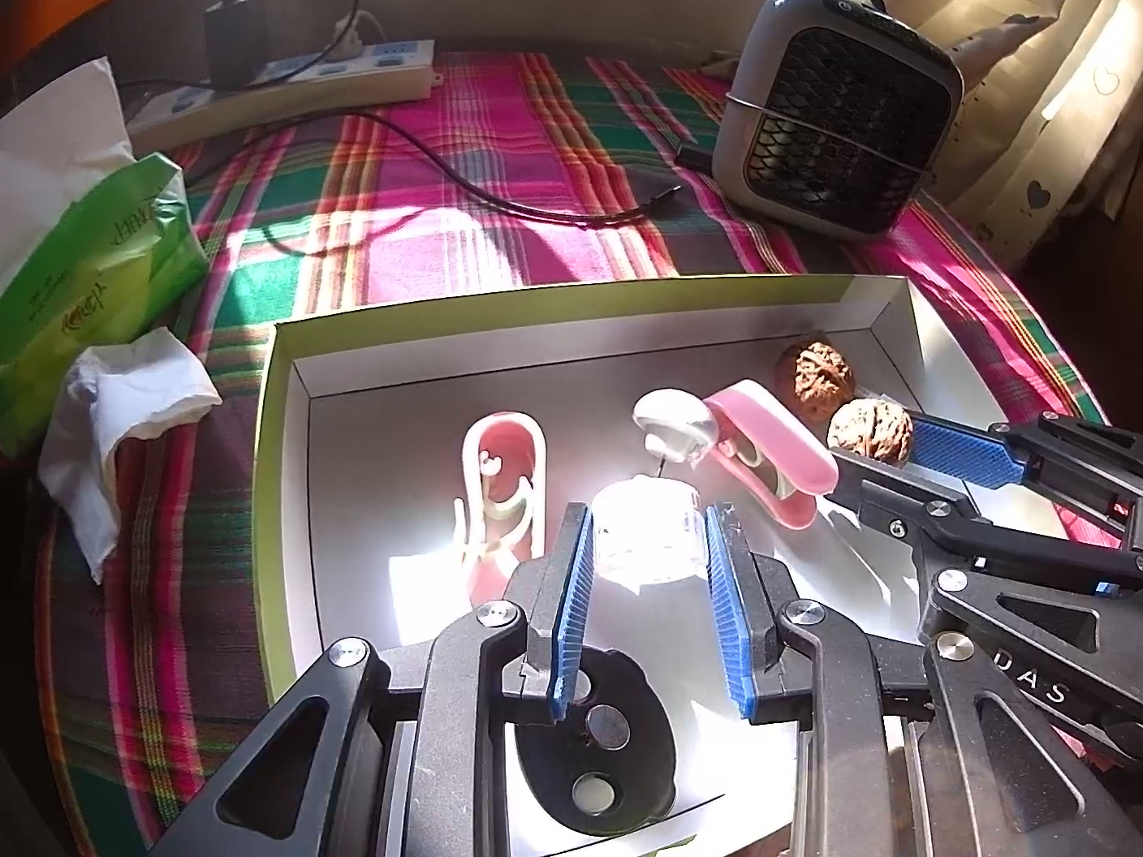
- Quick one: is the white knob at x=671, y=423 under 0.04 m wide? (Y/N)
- Y
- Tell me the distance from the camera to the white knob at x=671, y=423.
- 0.137 m
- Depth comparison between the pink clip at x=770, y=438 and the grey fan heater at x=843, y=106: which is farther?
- the grey fan heater
